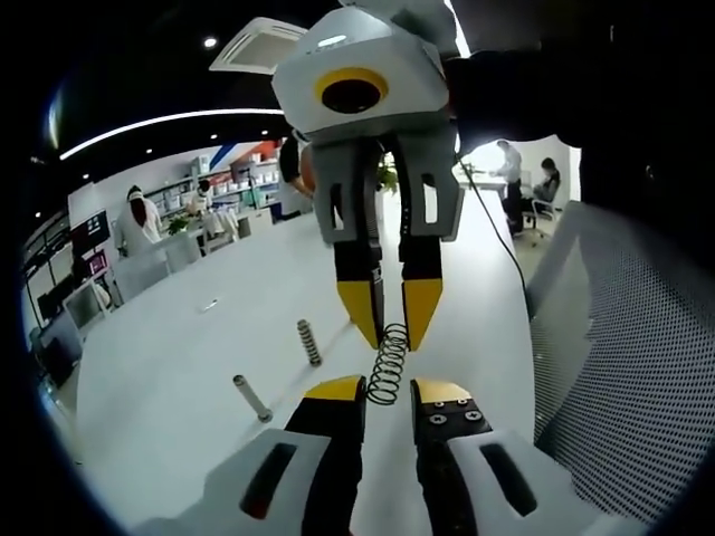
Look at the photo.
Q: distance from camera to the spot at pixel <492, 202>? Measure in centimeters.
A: About 108.1 cm.
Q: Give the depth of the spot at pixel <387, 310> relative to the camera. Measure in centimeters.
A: Around 34.4 cm.
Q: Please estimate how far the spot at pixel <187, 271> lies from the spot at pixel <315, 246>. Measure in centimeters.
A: approx 54.3 cm
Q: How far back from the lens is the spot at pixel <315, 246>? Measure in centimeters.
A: Depth: 71.9 cm.
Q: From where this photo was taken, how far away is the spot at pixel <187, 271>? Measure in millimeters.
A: 693 mm, roughly.
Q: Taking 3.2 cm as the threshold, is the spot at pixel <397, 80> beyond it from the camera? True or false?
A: True.
